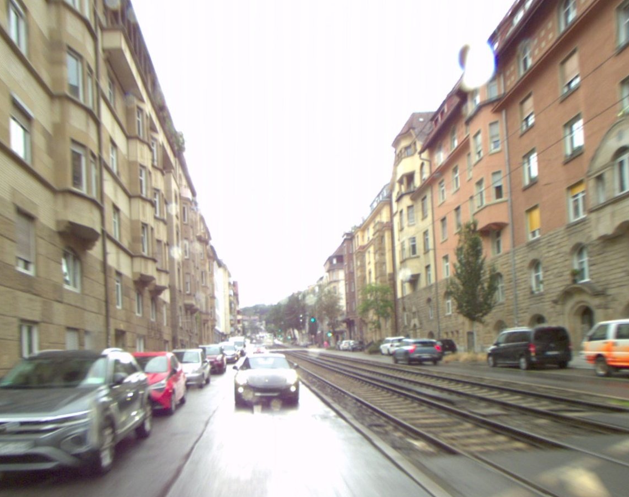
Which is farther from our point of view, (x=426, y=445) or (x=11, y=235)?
(x=11, y=235)

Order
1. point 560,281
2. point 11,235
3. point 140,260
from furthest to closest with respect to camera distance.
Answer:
1. point 560,281
2. point 140,260
3. point 11,235

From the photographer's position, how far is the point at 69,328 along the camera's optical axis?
16.5 meters

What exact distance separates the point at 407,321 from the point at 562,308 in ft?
93.7

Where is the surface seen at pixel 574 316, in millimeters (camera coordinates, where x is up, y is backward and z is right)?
(-3820, -27940, 13448)

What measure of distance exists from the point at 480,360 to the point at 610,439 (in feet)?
69.2

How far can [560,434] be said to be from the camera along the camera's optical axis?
8790 millimetres

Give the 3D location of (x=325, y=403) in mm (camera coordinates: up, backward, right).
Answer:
(-4034, -12750, 270)

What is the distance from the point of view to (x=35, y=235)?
1476 cm

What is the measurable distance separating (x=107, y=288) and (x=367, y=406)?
14.0m

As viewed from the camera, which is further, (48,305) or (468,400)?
(48,305)

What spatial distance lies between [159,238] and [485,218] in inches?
851

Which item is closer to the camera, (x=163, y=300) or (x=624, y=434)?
(x=624, y=434)

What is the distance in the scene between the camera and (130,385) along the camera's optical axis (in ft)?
24.4

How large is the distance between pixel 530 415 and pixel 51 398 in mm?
9327

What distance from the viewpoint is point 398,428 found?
9318 millimetres

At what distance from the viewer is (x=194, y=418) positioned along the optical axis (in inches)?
433

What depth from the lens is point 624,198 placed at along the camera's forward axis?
24093 mm

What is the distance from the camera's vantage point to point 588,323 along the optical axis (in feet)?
90.5

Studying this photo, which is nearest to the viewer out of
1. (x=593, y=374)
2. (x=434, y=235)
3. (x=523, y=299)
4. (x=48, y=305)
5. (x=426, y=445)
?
(x=426, y=445)

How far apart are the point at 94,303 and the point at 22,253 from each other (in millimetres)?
5766

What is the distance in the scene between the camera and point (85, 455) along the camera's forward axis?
5.17m

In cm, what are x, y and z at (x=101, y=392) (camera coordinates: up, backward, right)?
(-193, -636, -292)
